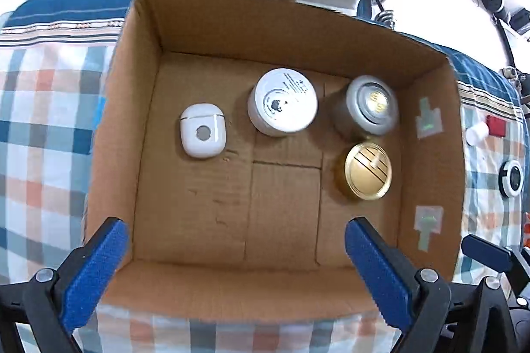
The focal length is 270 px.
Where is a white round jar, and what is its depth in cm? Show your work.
Position in the image: (283, 102)
Opposite edges: (272, 69), (290, 133)
Apparent size = sqrt((290 - 272)^2 + (133 - 69)^2) = 66 px
True size: about 6.7 cm
Depth = focal length * true size / apparent size = 270 * 6.7 / 66 = 27.4 cm
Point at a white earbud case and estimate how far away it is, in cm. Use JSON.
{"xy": [202, 131], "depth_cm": 26.0}
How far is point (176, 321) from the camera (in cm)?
24.6
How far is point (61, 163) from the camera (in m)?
0.267
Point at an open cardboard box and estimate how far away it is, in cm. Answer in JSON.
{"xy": [130, 124], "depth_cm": 22.8}
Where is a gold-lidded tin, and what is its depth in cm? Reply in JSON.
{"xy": [367, 171], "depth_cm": 26.1}
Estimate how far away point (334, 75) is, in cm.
30.7
